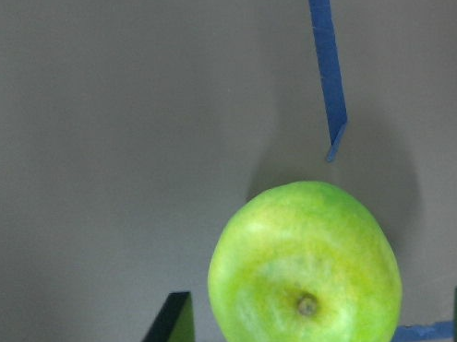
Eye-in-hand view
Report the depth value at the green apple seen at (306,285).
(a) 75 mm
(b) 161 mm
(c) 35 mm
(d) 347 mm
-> b
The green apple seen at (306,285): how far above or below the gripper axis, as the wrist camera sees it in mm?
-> 5 mm up
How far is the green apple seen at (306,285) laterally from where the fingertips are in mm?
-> 5 mm to the left
